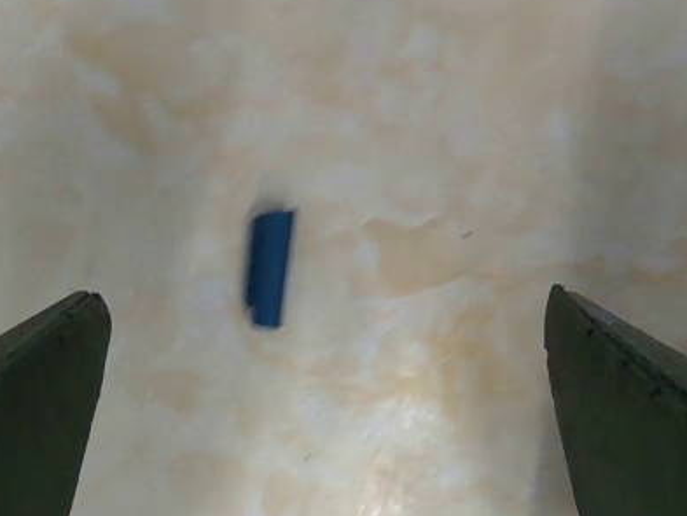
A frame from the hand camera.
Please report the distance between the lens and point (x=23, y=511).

Approximately 0.109 metres

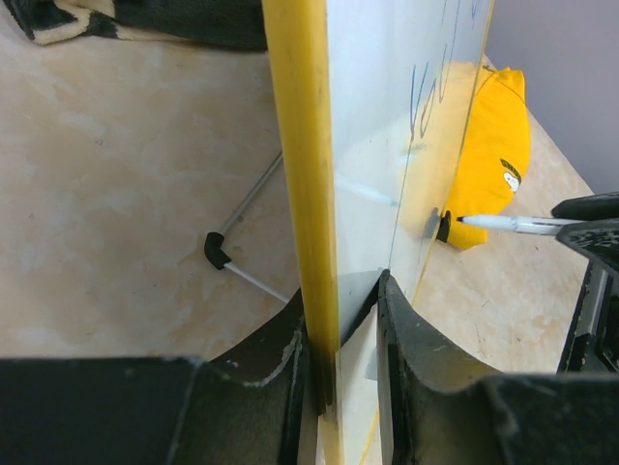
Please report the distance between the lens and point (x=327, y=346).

Approximately 0.100 metres

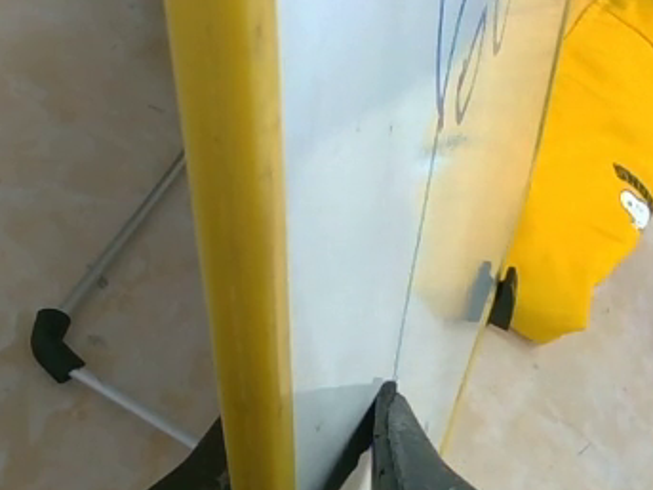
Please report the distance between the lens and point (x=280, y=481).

Approximately 0.094 metres

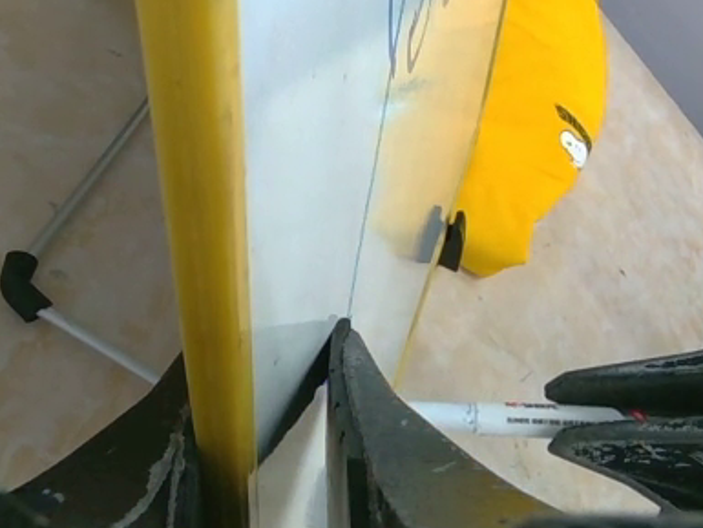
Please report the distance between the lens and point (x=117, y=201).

Approximately 0.308 metres

